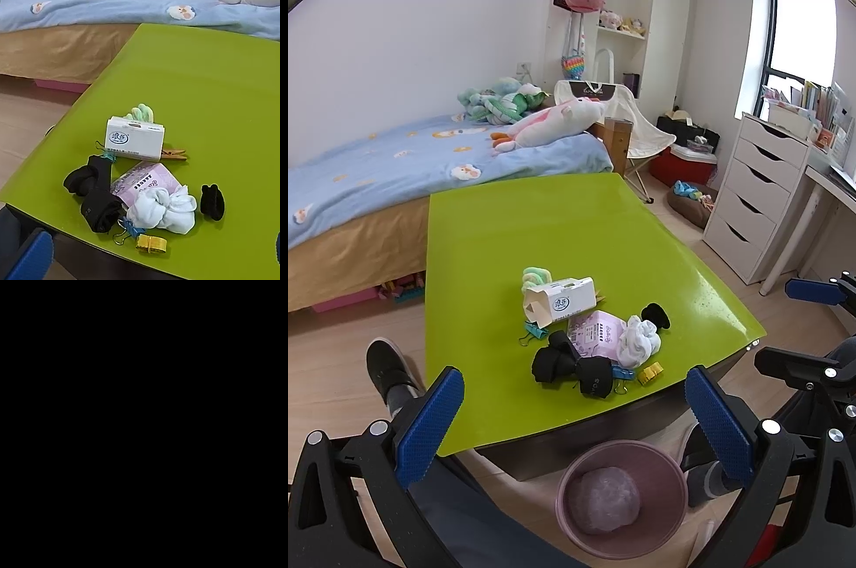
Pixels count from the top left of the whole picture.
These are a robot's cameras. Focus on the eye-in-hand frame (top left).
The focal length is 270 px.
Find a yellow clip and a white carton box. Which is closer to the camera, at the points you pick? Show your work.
Yellow clip: at (152, 244), depth: about 24.6 cm
White carton box: at (135, 139), depth: about 29.9 cm
Depths: 24.6 < 29.9
Closer to the camera: yellow clip
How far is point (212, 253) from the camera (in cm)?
25.3
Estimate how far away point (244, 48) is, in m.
0.548
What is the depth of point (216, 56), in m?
0.523
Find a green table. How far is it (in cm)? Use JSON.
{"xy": [229, 90], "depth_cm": 43.8}
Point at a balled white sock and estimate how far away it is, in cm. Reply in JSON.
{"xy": [163, 210], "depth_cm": 24.8}
